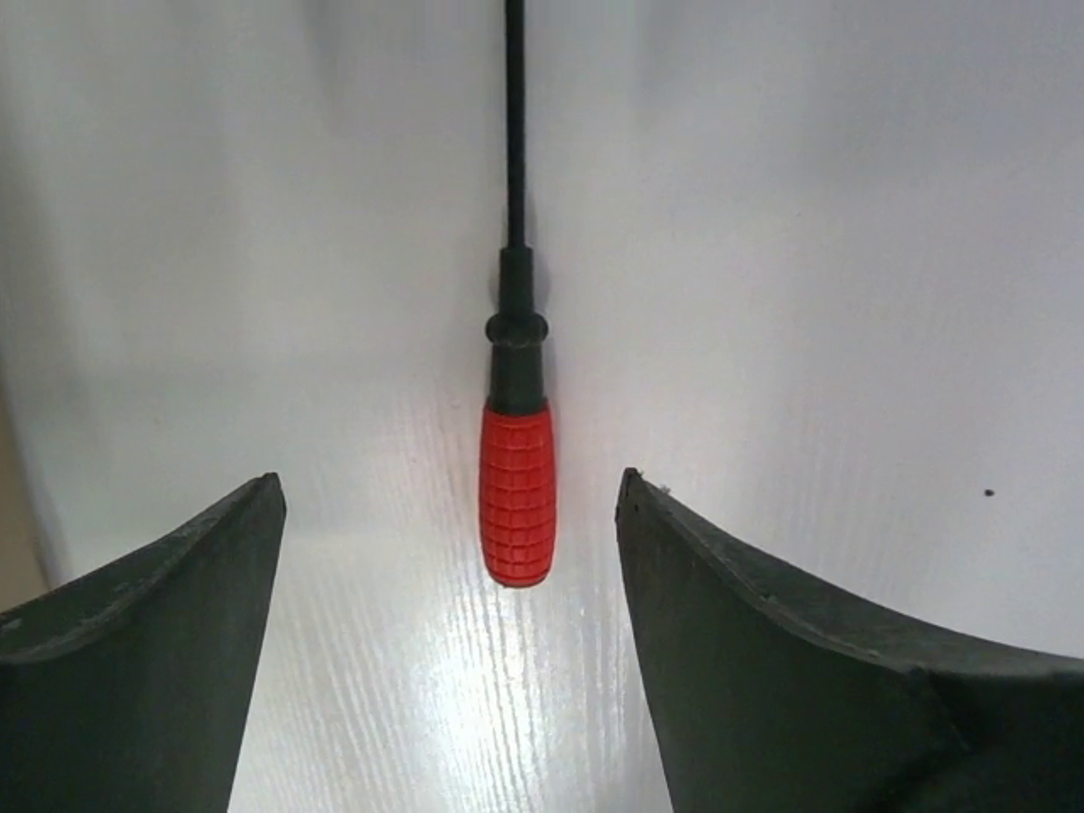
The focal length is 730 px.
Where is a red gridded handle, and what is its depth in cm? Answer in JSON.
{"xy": [517, 436], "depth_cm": 19.4}
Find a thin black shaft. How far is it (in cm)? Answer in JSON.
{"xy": [517, 173], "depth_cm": 17.7}
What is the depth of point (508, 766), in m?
0.285
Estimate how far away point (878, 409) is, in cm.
20.0
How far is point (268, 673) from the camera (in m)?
0.273
